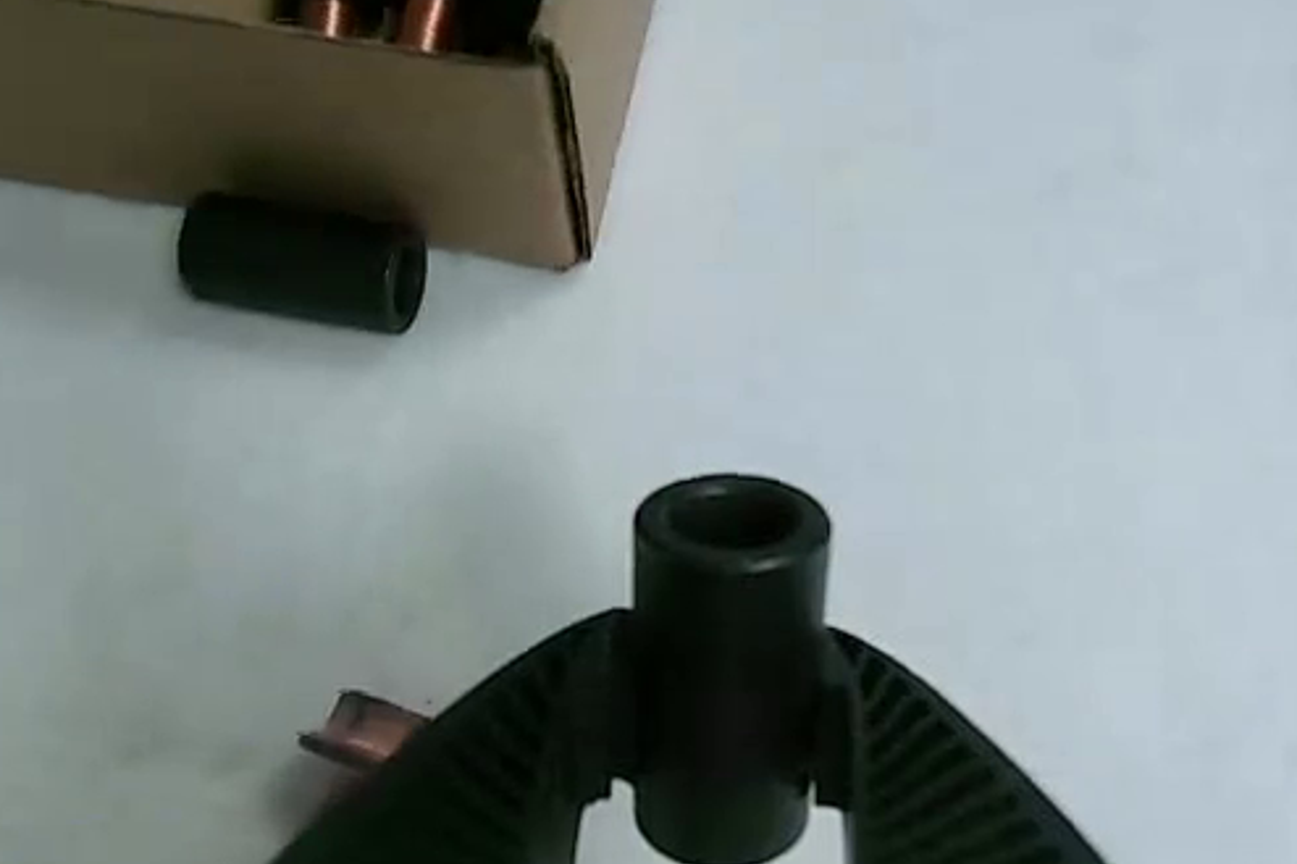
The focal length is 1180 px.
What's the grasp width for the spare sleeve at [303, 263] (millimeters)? Somewhere near 18 mm.
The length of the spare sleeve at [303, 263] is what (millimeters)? My estimate is 37 mm.
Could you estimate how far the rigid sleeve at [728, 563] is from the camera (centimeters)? It's 11.5 cm away.
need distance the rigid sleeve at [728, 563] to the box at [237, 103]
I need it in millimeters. Straight line: 111 mm.
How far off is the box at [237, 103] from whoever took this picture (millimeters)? About 172 mm from the camera.
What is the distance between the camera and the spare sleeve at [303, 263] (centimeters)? I'd estimate 18.3 cm.
